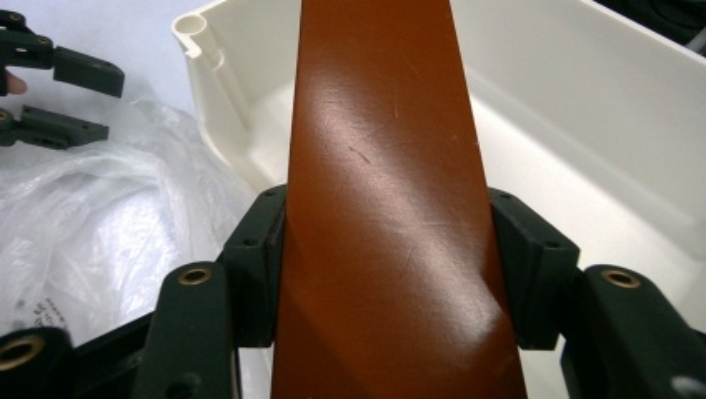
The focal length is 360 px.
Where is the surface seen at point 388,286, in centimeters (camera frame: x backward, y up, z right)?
(-8.0, -1.9, 0.8)

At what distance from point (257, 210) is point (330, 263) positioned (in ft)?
0.07

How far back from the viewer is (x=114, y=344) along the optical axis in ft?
0.21

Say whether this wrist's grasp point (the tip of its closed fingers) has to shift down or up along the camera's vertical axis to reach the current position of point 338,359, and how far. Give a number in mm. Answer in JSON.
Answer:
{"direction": "down", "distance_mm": 26}

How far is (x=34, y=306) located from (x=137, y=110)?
14.7 cm

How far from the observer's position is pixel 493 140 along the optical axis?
25.4 centimetres

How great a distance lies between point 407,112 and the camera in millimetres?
100

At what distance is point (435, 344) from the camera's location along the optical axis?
0.07 m

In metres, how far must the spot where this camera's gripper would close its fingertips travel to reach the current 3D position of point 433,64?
0.05

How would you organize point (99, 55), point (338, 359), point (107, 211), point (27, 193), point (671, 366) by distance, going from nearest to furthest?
point (671, 366) → point (338, 359) → point (27, 193) → point (107, 211) → point (99, 55)

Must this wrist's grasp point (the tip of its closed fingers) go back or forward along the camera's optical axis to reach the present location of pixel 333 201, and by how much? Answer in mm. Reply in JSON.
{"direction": "back", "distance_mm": 24}

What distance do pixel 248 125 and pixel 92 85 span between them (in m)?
0.11

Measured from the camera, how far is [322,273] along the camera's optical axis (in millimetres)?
81

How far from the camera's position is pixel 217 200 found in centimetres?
23.2

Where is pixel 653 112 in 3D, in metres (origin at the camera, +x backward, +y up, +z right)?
(-0.207, 0.050, 0.173)

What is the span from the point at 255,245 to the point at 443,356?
0.04 m

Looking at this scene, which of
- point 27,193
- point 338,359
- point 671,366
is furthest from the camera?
point 27,193

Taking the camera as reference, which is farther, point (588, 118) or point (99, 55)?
point (99, 55)

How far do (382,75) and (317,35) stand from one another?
2.8 cm

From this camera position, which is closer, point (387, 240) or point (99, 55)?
point (387, 240)

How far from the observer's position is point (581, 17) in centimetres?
20.8

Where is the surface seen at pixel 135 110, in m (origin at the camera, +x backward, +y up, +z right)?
(-0.265, 0.065, -0.160)

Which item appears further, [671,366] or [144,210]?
[144,210]

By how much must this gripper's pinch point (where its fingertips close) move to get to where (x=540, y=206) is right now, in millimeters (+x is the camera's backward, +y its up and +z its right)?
(-116, 2, 110)

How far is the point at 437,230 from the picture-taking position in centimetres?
8.6

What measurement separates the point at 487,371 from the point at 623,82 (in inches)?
8.51

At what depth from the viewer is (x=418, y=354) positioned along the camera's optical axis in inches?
2.92
